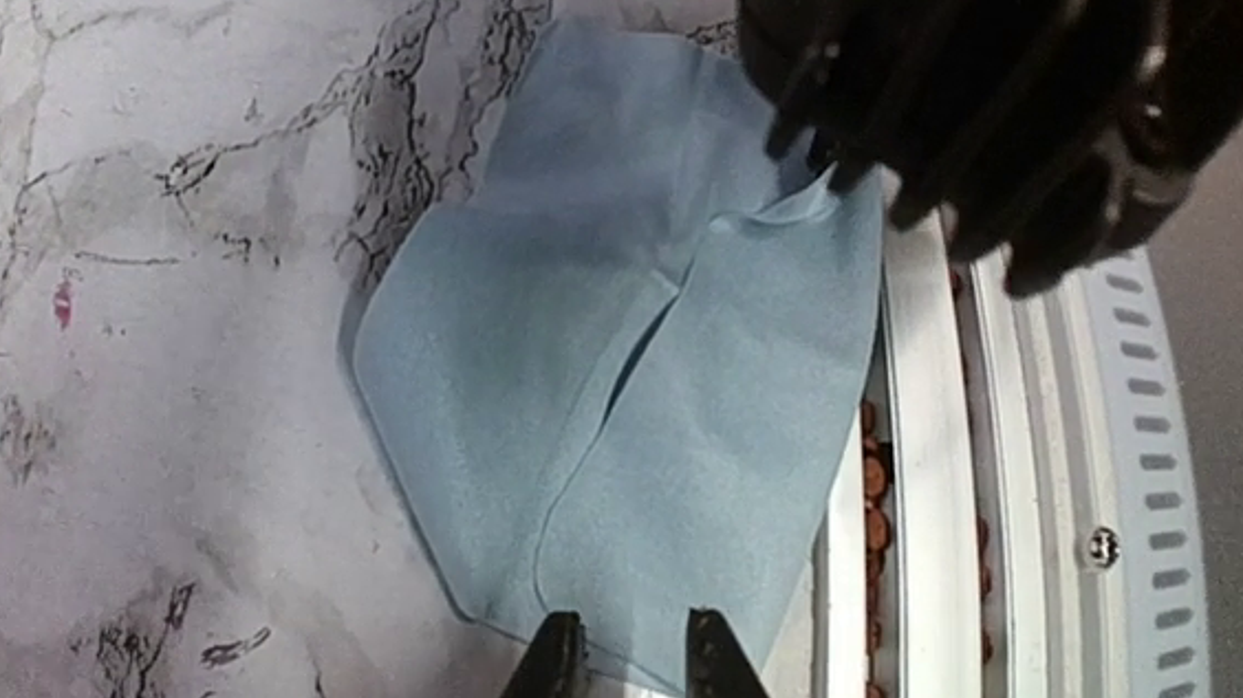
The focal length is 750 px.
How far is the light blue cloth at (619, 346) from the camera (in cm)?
14.2
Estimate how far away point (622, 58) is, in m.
0.168
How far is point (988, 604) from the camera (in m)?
0.137
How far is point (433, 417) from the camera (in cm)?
12.0
